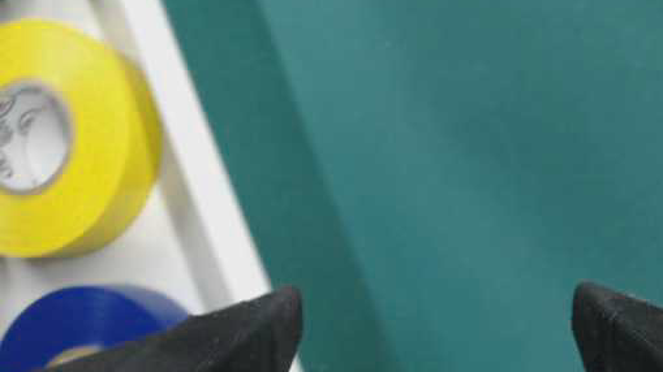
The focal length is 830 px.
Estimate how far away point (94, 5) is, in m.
0.277
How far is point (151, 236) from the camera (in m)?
0.270
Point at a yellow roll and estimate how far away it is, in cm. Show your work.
Location: (80, 121)
Endpoints: (80, 34), (80, 252)
Span in pixels = 252 − 34 = 218 px
Actual span ≈ 6.8 cm
Depth = focal length × actual span ÷ span in pixels = 830 × 6.8 ÷ 218 = 25.9 cm
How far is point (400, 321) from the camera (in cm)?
24.7
